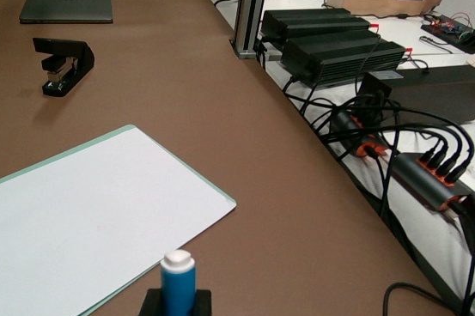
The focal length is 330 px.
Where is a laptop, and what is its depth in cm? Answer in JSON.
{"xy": [51, 2], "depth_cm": 85.9}
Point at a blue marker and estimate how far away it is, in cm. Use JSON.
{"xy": [178, 262], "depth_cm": 15.1}
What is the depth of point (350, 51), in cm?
67.3
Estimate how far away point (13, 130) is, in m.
0.48
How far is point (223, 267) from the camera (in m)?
0.34
